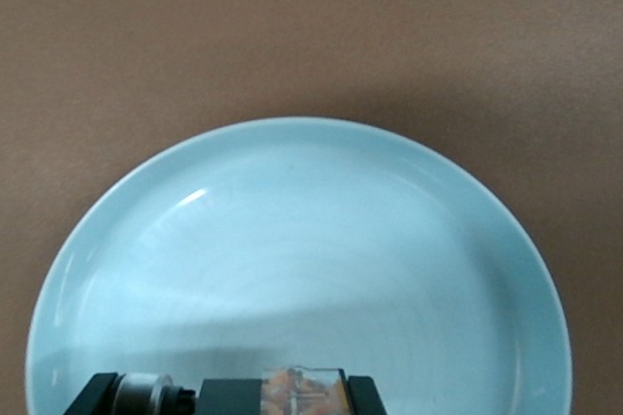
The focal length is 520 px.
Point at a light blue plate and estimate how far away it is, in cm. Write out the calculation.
Location: (304, 241)
Edge pixels: (56, 258), (562, 313)
Apparent size = √((562 - 56)² + (313 - 258)²) = 509 px
Physical size ≈ 16.9 cm
Distance = focal length × physical size / apparent size = 520 × 16.9 / 509 = 17.3 cm
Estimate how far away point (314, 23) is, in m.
0.18
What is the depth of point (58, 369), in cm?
18.5
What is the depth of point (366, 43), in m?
0.18
